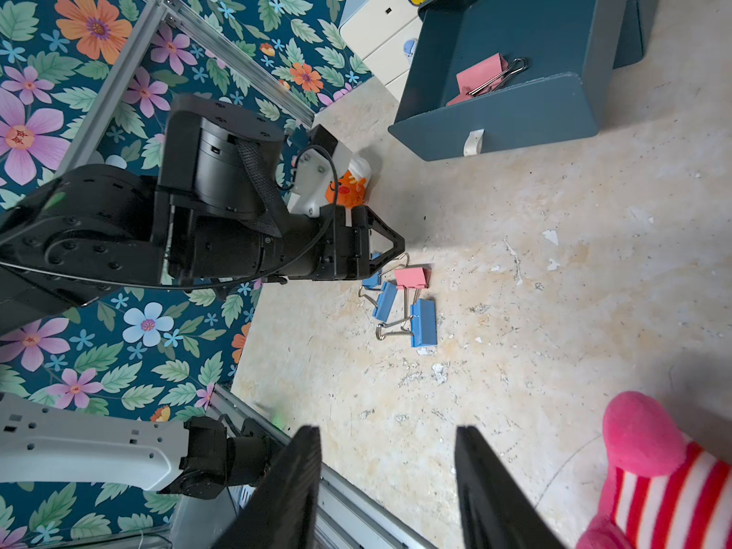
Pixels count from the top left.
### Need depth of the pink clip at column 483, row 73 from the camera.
The camera is 0.308 m from the pink clip at column 483, row 73.

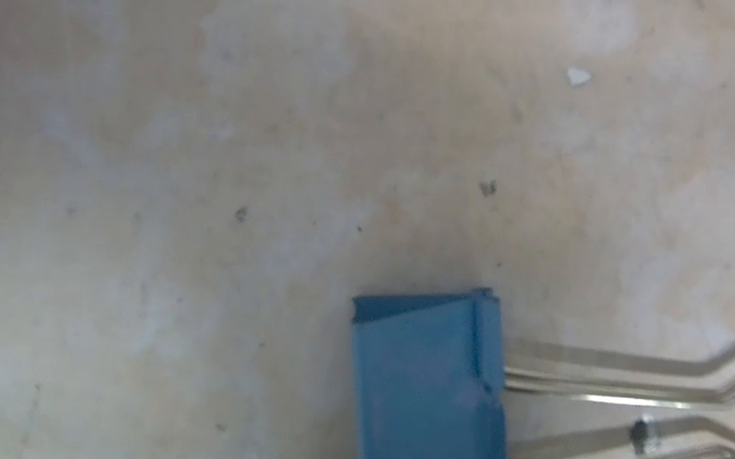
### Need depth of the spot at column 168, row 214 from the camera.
The camera is 0.102 m from the spot at column 168, row 214.

